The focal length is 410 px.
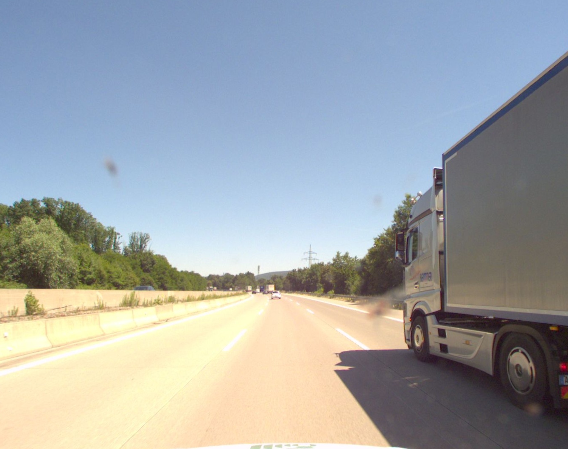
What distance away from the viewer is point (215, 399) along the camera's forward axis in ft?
18.1

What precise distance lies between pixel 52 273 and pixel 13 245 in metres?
5.38

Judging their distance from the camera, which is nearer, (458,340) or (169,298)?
(458,340)

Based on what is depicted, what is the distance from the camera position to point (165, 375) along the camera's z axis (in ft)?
24.0

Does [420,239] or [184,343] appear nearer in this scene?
[420,239]

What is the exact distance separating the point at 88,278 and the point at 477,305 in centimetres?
7134

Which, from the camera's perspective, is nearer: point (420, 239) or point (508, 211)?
point (508, 211)

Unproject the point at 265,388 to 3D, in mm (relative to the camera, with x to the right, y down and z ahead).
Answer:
(-292, 2550, 6171)

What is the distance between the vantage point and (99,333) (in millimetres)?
14389

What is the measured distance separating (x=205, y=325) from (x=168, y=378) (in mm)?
12338

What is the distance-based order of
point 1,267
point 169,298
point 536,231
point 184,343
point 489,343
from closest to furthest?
point 536,231 < point 489,343 < point 184,343 < point 169,298 < point 1,267

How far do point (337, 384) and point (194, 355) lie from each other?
4672 millimetres

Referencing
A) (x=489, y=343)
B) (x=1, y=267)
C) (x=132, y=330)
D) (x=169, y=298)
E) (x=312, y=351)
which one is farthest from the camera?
(x=1, y=267)

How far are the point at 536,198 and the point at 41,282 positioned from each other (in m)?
57.3

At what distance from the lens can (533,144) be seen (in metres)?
5.06

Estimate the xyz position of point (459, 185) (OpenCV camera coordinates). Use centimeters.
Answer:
(297, -61, 720)

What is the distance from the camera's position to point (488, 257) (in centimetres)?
589

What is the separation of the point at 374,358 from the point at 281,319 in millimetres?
13501

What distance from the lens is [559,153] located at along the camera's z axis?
455cm

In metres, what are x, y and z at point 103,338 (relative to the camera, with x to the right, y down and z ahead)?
(-6.42, 3.97, 14.08)

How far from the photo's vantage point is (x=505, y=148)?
5677 mm

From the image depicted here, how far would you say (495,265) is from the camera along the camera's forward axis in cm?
572

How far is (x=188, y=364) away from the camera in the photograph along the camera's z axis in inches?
334
